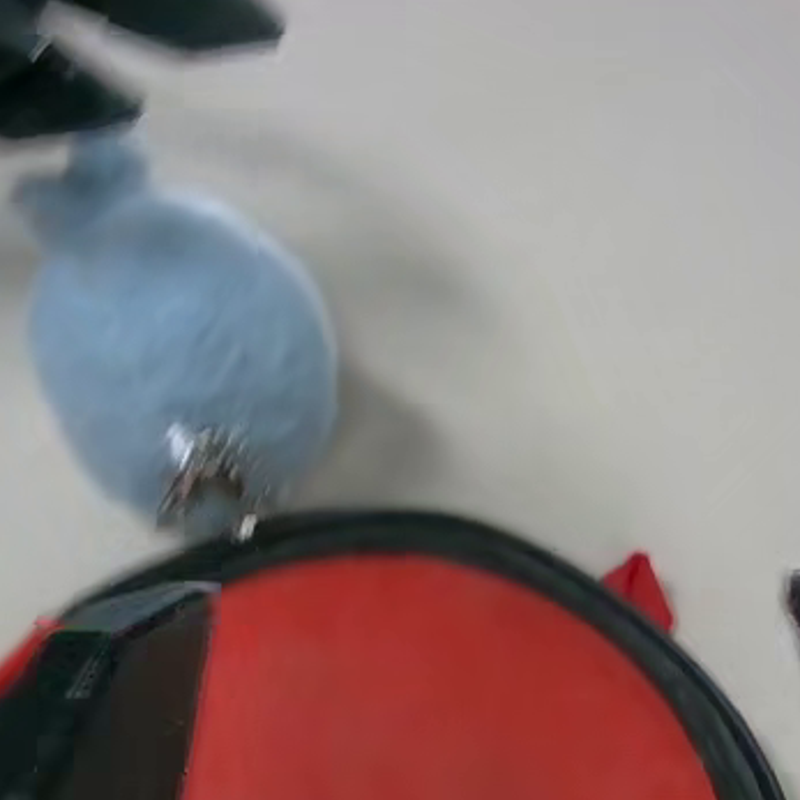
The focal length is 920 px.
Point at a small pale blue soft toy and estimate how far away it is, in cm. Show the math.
Location: (183, 342)
Endpoints: (47, 176), (288, 489)
Size in pixels = √((288 - 47)² + (489 - 176)²) = 395 px
True size ≈ 9.5 cm
Distance = focal length · true size / size in pixels = 920 · 9.5 / 395 = 22.1 cm
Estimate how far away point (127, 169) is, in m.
0.22
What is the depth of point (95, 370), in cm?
20.8
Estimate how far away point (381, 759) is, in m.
0.20
